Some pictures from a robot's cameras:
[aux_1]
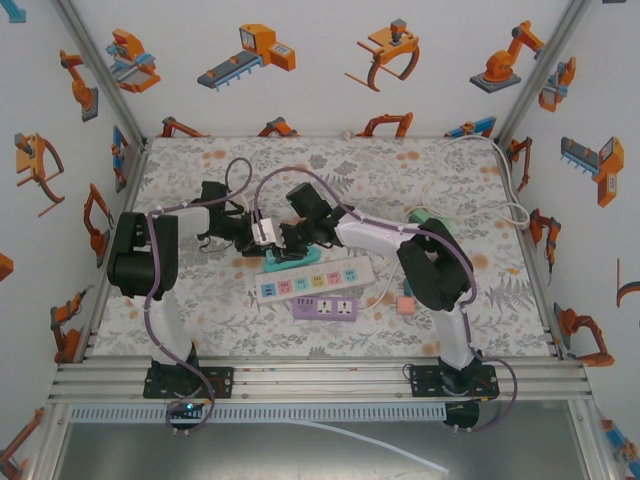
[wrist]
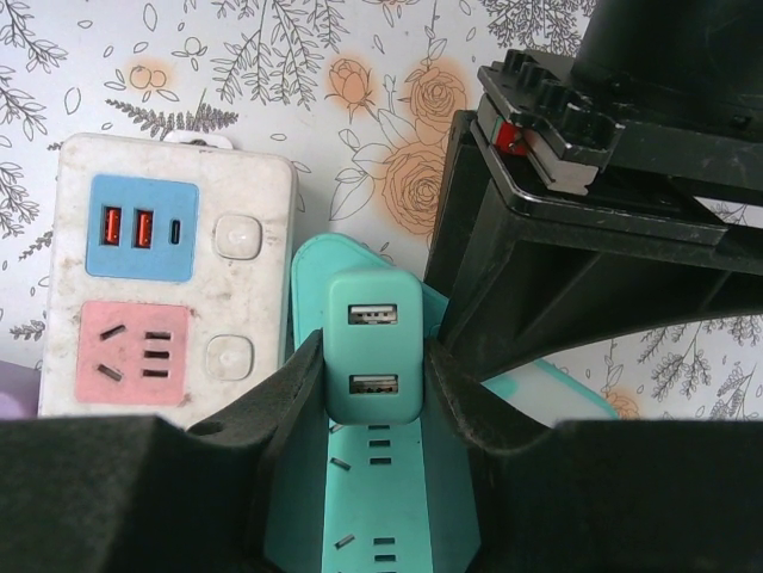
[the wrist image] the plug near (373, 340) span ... 0.04 meters.
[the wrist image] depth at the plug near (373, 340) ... 0.12 meters.
